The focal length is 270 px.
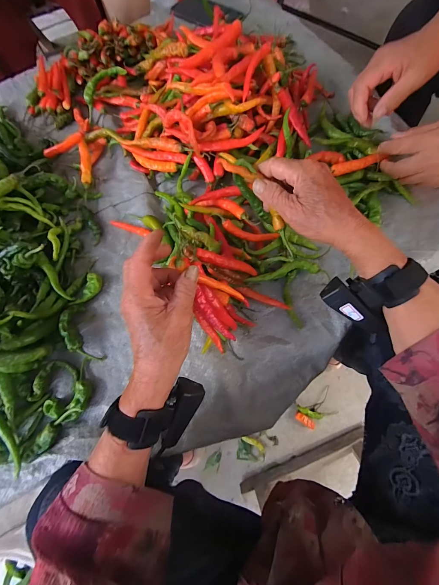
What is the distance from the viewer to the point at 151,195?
45.3cm

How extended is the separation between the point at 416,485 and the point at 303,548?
0.147 meters

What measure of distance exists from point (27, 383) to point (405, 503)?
48.7cm

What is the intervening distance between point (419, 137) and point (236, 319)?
325 millimetres

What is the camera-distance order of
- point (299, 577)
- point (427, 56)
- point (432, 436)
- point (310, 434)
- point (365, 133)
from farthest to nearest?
point (310, 434) > point (365, 133) > point (427, 56) > point (299, 577) > point (432, 436)

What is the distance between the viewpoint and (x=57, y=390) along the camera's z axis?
0.380 m

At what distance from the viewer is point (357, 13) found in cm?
103.8

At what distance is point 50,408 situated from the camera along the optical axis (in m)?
0.355

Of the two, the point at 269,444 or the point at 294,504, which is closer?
the point at 294,504

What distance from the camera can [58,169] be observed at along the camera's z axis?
0.505 meters

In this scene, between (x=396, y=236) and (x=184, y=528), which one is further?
(x=396, y=236)

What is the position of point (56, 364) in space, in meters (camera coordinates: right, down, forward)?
(-0.212, 0.093, 0.377)

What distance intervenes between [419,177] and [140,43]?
0.579 metres

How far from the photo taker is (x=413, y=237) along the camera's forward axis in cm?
38.2

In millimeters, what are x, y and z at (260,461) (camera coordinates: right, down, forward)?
(107, 427, 701)

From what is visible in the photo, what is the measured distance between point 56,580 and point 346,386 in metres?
0.679

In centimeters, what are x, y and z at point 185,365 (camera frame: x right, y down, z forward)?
(-4.2, 9.4, 36.1)

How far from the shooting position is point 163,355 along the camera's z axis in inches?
9.87

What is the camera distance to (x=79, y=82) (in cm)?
56.4

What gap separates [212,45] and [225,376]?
0.481 meters

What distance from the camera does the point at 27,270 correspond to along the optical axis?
1.312ft

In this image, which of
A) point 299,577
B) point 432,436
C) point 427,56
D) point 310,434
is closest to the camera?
point 432,436

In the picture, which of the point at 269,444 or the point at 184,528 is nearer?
the point at 184,528
